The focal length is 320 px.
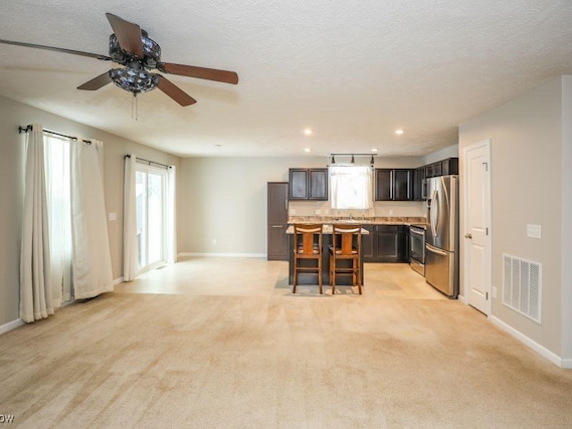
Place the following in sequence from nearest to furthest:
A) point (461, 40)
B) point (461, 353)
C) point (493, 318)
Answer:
point (461, 40) → point (461, 353) → point (493, 318)

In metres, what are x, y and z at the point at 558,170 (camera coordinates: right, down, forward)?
(2.35, -0.38, 2.78)

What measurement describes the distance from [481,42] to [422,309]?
3099mm

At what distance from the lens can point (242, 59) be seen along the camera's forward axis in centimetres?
245

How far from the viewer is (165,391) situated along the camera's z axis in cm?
231

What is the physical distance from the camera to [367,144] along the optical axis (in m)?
5.96

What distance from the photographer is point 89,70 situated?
8.71 feet

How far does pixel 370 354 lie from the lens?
2913 millimetres

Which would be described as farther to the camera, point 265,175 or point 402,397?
point 265,175

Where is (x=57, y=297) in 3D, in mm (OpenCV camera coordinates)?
(-2857, 1043, 3924)

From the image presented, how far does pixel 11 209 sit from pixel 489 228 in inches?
213

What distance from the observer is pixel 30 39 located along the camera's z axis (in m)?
2.13

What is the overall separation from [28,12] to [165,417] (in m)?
2.60

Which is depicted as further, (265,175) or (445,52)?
(265,175)

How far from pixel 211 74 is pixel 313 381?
2.32m

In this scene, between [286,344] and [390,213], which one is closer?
[286,344]

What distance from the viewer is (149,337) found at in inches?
127

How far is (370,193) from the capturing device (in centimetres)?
763

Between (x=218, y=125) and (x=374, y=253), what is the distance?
4594 millimetres

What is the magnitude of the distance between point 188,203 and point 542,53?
7.13 m

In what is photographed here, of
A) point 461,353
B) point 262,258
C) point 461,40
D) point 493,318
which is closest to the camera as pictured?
point 461,40

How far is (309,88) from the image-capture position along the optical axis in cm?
307

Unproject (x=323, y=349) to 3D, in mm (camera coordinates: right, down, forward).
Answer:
(348, 1269, 3001)
